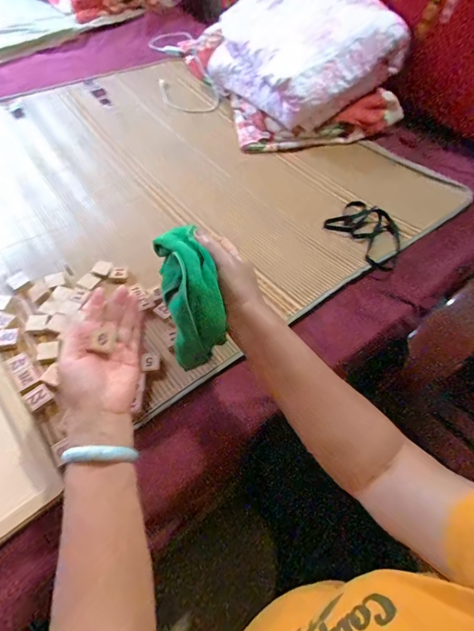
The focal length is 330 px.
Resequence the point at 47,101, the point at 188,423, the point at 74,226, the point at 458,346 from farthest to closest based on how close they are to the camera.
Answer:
1. the point at 47,101
2. the point at 74,226
3. the point at 458,346
4. the point at 188,423

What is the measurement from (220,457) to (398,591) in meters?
0.237

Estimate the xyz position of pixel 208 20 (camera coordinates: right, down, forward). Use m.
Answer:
(-0.110, -1.159, 1.308)

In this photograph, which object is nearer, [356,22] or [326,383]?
[326,383]

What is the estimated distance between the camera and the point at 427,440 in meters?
0.709

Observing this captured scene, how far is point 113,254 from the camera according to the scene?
629 millimetres

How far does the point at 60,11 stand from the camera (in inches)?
47.10

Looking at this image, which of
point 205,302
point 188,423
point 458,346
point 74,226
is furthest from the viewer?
point 74,226

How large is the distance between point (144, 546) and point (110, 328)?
0.240m

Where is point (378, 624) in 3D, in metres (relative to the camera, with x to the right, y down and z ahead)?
(0.103, 0.225, 0.243)

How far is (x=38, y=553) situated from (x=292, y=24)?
1231 mm

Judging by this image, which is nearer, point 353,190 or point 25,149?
point 25,149

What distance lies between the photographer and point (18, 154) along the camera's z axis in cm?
79.5

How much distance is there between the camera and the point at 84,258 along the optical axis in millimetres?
614

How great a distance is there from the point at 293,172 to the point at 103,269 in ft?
1.636

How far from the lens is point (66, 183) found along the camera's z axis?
2.434 feet

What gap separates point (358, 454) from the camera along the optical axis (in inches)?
13.63

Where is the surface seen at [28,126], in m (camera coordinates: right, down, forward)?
(-0.527, -0.477, 0.843)

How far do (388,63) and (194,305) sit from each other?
86.6 centimetres

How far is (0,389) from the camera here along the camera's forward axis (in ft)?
1.447

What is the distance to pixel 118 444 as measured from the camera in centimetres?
34.4

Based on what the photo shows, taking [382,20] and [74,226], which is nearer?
[74,226]

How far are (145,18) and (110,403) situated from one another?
157.7cm
